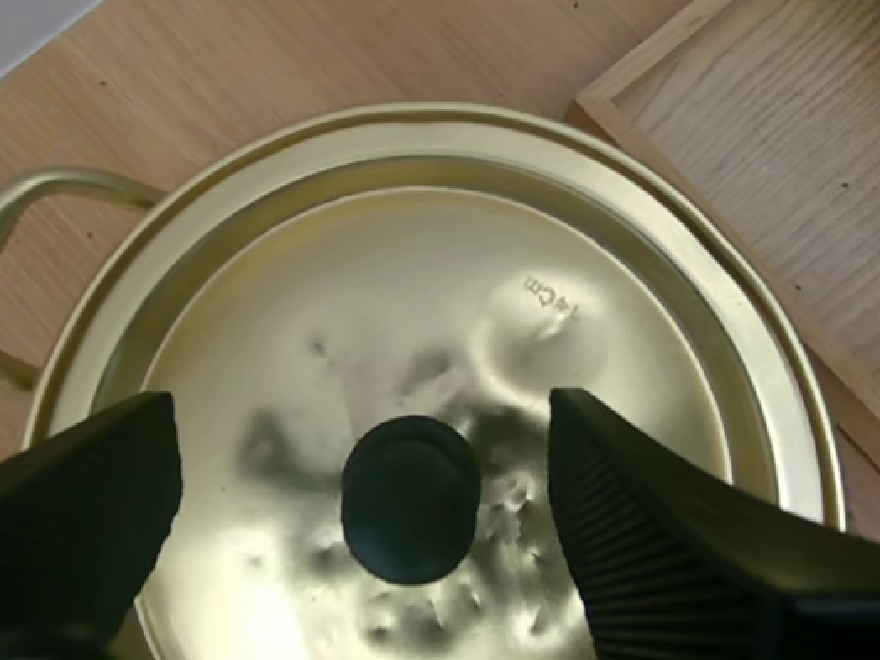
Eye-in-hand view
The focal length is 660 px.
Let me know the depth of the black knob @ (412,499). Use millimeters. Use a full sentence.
Along the camera's viewing axis, the black knob @ (412,499) is 109 mm out.
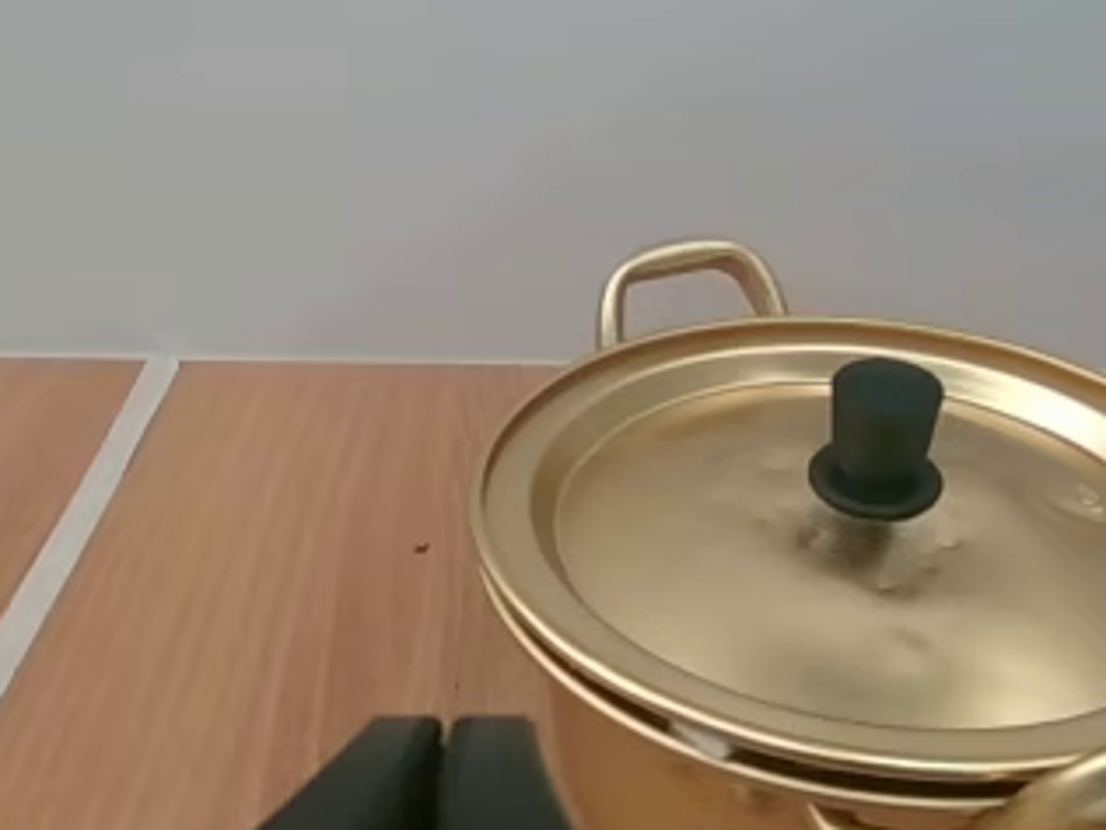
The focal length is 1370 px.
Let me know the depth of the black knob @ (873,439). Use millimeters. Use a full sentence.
Along the camera's viewing axis, the black knob @ (873,439) is 270 mm out.
